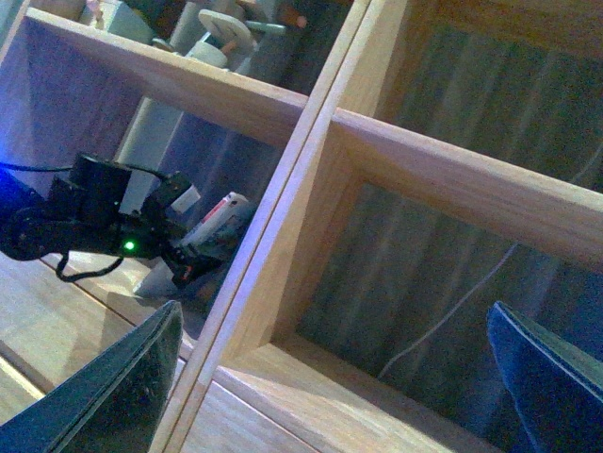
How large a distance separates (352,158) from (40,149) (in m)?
0.61

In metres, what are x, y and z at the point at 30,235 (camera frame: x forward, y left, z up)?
(0.382, 0.279, -0.005)

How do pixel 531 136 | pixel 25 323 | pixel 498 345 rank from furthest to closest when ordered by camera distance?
pixel 531 136 > pixel 25 323 > pixel 498 345

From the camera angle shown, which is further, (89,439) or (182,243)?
(182,243)

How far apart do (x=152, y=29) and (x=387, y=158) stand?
52.7cm

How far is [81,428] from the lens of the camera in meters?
0.06

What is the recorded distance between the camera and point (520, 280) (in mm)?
701

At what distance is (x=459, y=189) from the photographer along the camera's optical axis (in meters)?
0.46

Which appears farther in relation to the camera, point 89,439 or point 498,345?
point 498,345

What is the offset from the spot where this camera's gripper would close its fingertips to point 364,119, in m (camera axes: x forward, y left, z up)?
(0.318, -0.062, 0.147)

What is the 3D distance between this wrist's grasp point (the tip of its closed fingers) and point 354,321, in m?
0.72

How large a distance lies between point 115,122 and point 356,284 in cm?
64.5

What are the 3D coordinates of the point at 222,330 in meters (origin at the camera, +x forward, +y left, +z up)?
(0.444, 0.093, -0.118)

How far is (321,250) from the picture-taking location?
2.067ft

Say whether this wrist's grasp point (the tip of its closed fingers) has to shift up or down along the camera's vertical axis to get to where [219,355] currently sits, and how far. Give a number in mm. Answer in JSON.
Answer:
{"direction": "down", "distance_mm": 124}

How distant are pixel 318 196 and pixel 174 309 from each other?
422 millimetres

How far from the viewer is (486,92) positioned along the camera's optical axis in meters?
0.76

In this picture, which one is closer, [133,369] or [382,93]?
[133,369]

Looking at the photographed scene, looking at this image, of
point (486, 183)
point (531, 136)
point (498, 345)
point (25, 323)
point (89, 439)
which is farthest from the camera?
point (531, 136)

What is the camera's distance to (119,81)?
0.80 metres

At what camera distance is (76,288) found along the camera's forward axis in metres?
0.52

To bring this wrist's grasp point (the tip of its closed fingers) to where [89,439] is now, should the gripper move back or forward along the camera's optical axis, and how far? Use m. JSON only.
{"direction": "back", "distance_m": 0.037}

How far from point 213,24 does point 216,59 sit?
0.192 ft

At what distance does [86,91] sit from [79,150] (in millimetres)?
124

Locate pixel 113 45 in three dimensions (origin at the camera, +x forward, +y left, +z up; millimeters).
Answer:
(559, 283, 278)

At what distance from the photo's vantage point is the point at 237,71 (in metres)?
0.57

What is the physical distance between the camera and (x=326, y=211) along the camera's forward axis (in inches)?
22.34
